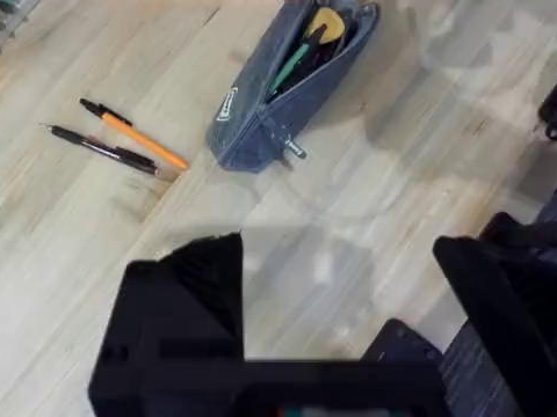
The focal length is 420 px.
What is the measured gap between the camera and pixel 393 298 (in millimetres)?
487

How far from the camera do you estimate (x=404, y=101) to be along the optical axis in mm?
516

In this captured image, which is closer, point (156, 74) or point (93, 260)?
point (93, 260)

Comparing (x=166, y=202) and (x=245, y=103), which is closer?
(x=245, y=103)

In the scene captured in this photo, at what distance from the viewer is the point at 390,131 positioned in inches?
20.08

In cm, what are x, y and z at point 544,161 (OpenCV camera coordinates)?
(31.2, -5.5, 52.5)

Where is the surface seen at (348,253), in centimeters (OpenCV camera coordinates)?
(7.9, 5.1, 48.8)

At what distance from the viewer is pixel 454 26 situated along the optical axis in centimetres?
53.4

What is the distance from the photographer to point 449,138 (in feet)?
1.70

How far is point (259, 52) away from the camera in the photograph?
0.44 meters

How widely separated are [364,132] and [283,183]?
114mm

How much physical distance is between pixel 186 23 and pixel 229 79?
86mm

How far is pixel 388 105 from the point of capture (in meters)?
0.51

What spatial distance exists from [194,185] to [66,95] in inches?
7.23

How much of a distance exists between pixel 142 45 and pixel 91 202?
0.20 metres

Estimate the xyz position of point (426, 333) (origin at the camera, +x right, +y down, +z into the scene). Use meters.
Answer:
(0.164, 0.139, 0.486)

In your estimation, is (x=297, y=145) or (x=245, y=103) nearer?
(x=245, y=103)

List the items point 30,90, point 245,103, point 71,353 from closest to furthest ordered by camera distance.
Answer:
point 245,103, point 71,353, point 30,90

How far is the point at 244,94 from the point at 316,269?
20.8 cm

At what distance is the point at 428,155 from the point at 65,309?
449mm

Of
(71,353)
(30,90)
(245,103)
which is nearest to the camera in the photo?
(245,103)

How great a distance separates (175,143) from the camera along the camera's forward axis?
0.48m

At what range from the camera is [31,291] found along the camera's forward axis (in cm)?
44.6
